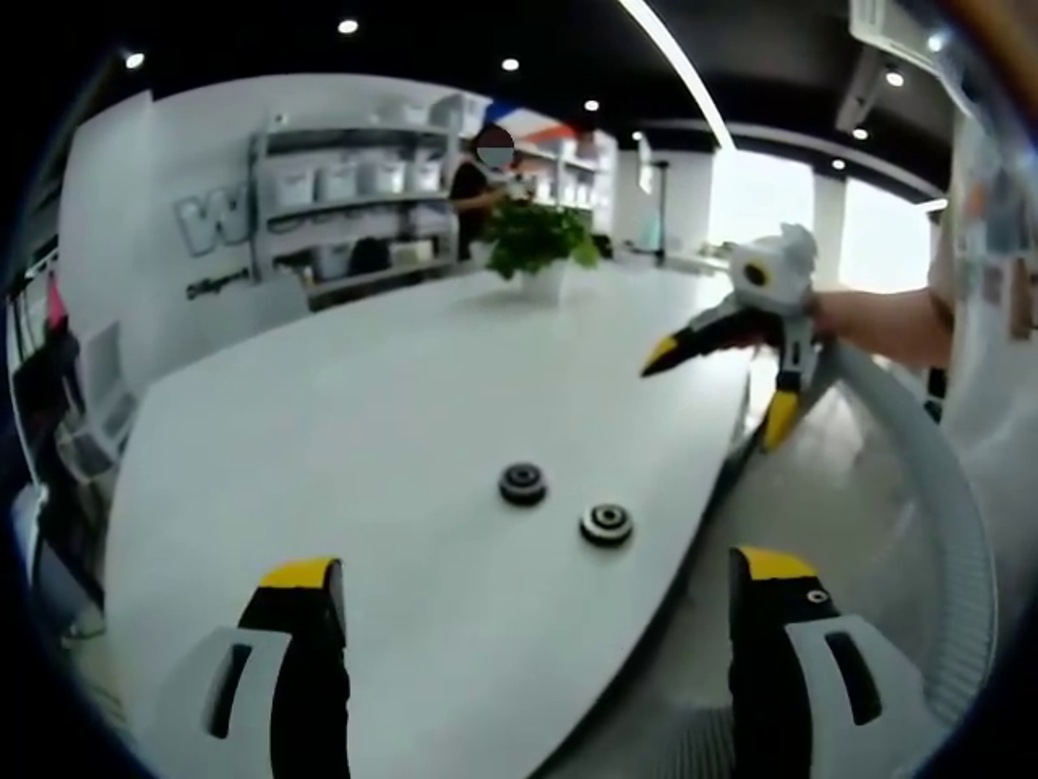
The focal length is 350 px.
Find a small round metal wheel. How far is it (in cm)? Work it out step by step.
Position in the image: (521, 486)
Opposite edges: (498, 485), (545, 485)
Span in pixels = 545 - 498 = 47 px
True span ~ 4.2 cm
Distance = focal length * true span / span in pixels = 350 * 4.2 / 47 = 31.3 cm
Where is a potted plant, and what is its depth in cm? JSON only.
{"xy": [536, 239], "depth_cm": 85.0}
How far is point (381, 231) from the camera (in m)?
2.398
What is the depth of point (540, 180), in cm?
308.8
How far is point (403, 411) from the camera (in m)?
0.443
